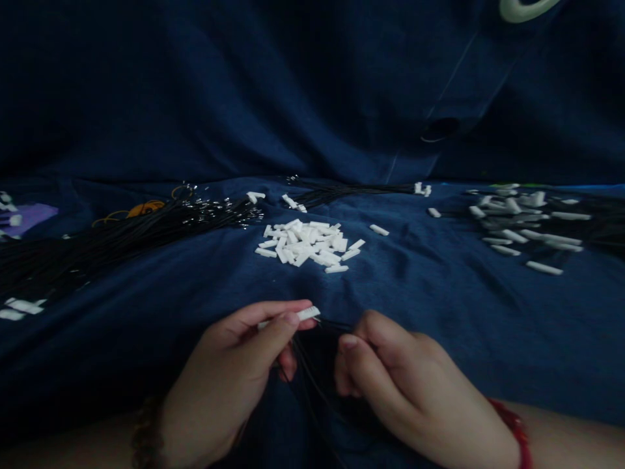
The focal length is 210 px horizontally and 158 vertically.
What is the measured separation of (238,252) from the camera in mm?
274

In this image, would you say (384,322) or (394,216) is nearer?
(384,322)

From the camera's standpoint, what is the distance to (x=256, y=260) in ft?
0.883

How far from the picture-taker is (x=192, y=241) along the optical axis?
0.269 metres

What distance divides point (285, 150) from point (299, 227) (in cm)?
19.3

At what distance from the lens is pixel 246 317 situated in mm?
159

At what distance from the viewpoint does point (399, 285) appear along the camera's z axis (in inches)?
10.55

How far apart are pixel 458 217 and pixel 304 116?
34.5 centimetres

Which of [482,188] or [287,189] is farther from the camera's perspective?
[482,188]

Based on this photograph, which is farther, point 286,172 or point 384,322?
point 286,172

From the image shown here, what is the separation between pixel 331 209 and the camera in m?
0.377

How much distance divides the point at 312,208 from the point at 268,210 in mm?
81

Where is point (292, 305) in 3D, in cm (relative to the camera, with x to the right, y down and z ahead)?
(-1.7, 7.8, 17.0)

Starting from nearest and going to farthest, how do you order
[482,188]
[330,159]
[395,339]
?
[395,339] < [330,159] < [482,188]

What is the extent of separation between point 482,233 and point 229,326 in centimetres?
41.8

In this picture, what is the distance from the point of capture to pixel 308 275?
26.2 cm

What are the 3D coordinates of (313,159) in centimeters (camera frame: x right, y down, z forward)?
(0.0, -18.3, 38.5)

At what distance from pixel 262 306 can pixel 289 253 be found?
4.80 inches

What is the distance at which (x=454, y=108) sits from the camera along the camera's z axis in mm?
346

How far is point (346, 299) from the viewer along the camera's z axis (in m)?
0.241

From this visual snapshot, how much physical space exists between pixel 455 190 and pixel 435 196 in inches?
2.45

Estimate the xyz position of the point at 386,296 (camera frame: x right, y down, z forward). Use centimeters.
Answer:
(8.2, 9.4, 25.3)

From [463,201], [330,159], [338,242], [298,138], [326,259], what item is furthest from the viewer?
[463,201]
